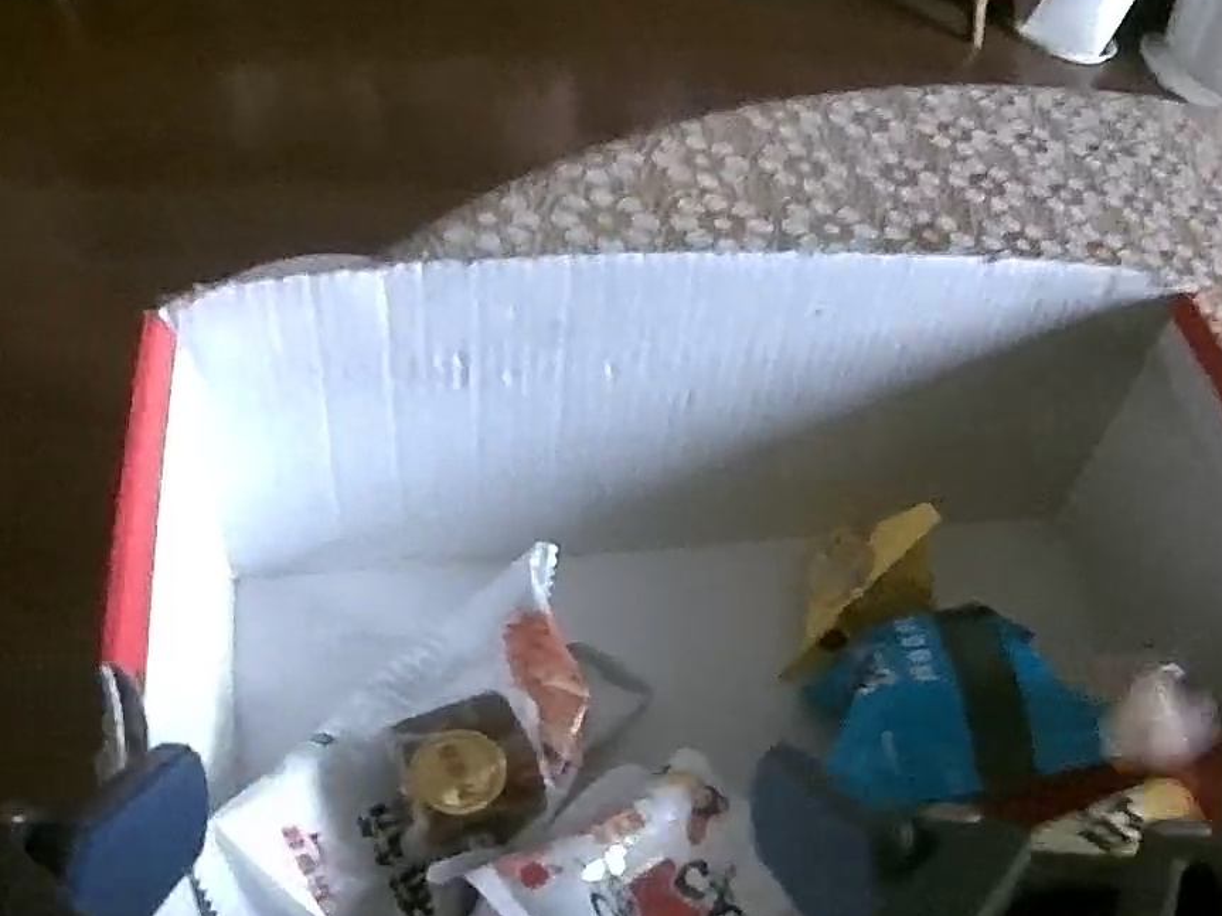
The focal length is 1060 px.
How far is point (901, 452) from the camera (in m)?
0.298
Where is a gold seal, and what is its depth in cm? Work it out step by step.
Location: (458, 768)
Opposite edges: (407, 773), (507, 773)
Size in pixels = 507 - 407 = 100 px
Actual size: about 2.2 cm
Distance = focal length * actual size / size in pixels = 1060 * 2.2 / 100 = 23.3 cm
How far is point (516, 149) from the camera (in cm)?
132.2
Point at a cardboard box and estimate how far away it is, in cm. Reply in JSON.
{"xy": [349, 449], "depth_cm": 27.5}
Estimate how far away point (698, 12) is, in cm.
154.2
